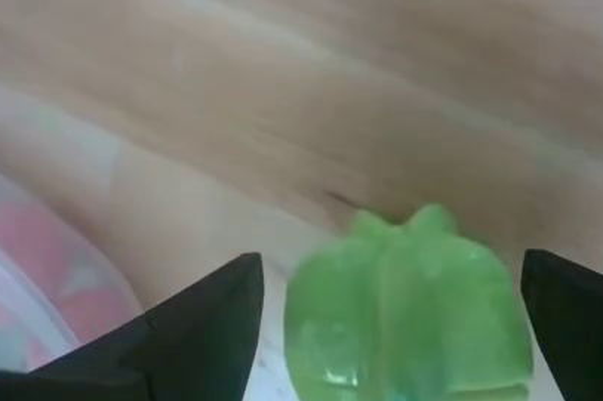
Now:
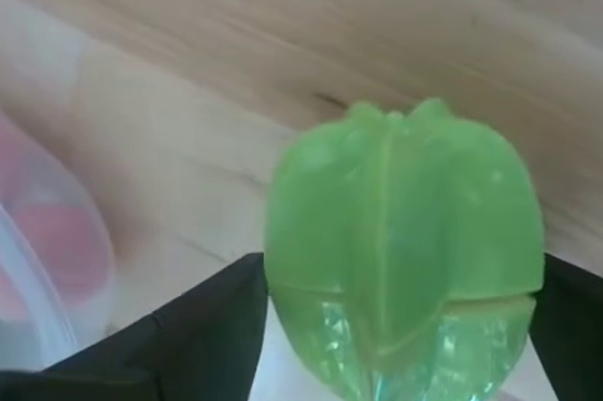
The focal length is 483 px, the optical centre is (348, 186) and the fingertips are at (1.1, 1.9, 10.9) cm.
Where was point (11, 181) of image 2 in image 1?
[55, 273]
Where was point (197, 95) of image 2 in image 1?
[221, 191]
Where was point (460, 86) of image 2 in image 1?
[460, 186]
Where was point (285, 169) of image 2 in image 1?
[299, 275]
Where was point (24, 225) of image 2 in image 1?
[66, 312]
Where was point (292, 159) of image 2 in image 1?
[306, 263]
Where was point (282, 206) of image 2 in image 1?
[298, 309]
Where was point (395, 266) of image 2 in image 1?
[399, 364]
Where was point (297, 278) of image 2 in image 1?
[316, 373]
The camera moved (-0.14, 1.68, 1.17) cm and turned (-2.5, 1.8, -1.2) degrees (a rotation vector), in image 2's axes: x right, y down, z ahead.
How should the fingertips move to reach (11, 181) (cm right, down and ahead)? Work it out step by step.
In image 1: (55, 273)
Lens distortion: small
With the camera's turn undone = (55, 273) rotated by (2.5, -1.8, 1.2) degrees = (34, 247)
Disparity in y = 247 - 181 = 66 px
Pixels from centre = 247 - 186 = 61 px
Depth = (focal length × move down - pixels from centre × move ahead) / disparity = (483 × 1.68 - 61 × 1.17) / 66 = (811.44 - 71.37) / 66 = 740.07 / 66 = 11.2 cm
Right of the camera = (x - centre x) × depth / focal length = (11 - 348) × 11.2 / 483 = -7.8 cm
Down from the camera = (y - centre y) × depth / focal length = (181 - 186) × 11.2 / 483 = -0.1 cm
From the fingertips = (right, down, depth) - fingertips = (-7.8, -0.1, 11.2) - (1.1, 1.9, 10.9) = (-8.9, -2.0, 0.3) cm
Between the fingers? no
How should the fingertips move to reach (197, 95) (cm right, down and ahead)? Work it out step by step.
In image 1: (221, 191)
Lens distortion: small
With the camera's turn undone = (221, 191) rotated by (2.5, -1.8, 1.2) degrees = (205, 167)
Disparity in y = 167 - 95 = 72 px
Pixels from centre = 167 - 186 = -19 px
Depth = (focal length × move down - pixels from centre × move ahead) / disparity = (483 × 1.68 - (-19) × 1.17) / 72 = (811.44 - (-22.23)) / 72 = 833.67 / 72 = 11.6 cm
Right of the camera = (x - centre x) × depth / focal length = (197 - 348) × 11.6 / 483 = -3.6 cm
Down from the camera = (y - centre y) × depth / focal length = (95 - 186) × 11.6 / 483 = -2.2 cm
From the fingertips = (right, down, depth) - fingertips = (-3.6, -2.2, 11.6) - (1.1, 1.9, 10.9) = (-4.7, -4.1, 0.7) cm
Between the fingers? no
